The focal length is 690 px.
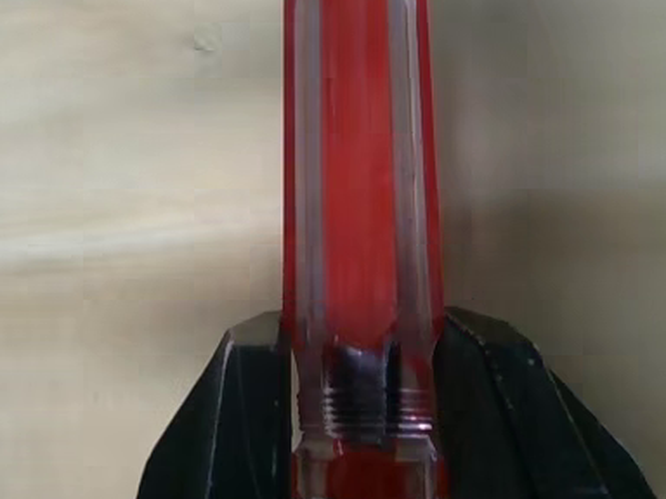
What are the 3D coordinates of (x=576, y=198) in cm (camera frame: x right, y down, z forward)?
(4.4, -0.9, 12.6)

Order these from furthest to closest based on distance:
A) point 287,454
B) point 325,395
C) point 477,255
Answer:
point 477,255, point 325,395, point 287,454

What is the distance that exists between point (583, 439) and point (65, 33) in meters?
0.14

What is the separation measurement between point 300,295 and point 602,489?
0.151 feet

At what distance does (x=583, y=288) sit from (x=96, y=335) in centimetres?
8.9

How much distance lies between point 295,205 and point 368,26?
0.03m

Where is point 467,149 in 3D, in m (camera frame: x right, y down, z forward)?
(0.025, -0.019, 0.130)

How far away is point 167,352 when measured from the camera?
125 mm

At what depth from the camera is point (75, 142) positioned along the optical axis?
0.14 m

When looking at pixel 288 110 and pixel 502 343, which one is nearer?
pixel 502 343

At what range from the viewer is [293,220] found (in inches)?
3.97

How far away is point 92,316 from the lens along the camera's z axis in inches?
5.08

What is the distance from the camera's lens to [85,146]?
0.469ft

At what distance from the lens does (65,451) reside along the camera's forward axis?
0.12 metres

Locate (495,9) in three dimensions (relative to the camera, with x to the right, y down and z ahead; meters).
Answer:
(0.033, -0.049, 0.142)

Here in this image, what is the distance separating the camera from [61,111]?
14.7 centimetres

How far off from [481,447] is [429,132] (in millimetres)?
48

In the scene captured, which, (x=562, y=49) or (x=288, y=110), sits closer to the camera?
(x=288, y=110)

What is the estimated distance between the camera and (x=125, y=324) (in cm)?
12.8

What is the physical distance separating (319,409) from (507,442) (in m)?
0.03

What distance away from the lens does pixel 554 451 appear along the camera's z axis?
6.9cm

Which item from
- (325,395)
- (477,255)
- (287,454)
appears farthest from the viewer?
(477,255)
